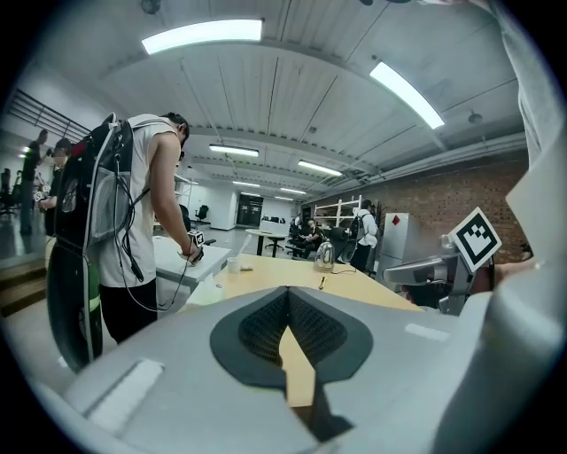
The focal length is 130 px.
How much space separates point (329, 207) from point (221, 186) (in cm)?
430.5

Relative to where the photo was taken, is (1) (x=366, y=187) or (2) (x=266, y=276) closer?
(2) (x=266, y=276)

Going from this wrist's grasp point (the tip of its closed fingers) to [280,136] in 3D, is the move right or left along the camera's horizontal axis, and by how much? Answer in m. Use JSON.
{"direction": "left", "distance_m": 0.112}

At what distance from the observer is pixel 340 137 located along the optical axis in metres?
2.31

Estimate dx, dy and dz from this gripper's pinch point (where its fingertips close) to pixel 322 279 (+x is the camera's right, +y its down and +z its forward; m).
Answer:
(0.214, 0.286, 0.629)

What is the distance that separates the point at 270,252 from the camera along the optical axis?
13.665 ft

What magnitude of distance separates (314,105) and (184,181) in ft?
12.44

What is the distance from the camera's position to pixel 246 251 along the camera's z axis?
12.949 feet

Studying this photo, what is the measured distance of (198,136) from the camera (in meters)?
2.66

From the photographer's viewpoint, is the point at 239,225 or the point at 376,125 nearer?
the point at 376,125

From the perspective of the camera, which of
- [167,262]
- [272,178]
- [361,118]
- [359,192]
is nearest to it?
[167,262]

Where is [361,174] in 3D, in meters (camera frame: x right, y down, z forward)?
(2.233, -1.403, 3.474)

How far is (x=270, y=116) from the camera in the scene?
6.597ft

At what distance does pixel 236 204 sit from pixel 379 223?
5067 millimetres

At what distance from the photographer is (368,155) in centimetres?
266.7

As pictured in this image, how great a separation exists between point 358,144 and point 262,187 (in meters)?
3.66

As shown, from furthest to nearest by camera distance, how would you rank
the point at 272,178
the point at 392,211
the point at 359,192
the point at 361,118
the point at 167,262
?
the point at 272,178, the point at 359,192, the point at 392,211, the point at 361,118, the point at 167,262

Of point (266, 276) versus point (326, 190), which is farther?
point (326, 190)

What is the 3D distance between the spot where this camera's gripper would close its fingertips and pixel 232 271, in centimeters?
68.2

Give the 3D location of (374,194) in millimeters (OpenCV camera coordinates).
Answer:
(2492, -776, 3311)

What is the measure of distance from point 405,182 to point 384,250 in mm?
1693

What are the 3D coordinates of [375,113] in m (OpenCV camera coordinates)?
(1.354, -1.648, 1.449)

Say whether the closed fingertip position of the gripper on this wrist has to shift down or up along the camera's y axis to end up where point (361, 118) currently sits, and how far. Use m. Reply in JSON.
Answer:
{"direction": "up", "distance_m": 1.726}

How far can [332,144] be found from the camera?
258.4 cm

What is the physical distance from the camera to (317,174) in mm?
4477

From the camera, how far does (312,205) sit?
5.42 m

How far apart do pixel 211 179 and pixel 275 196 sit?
2.71 metres
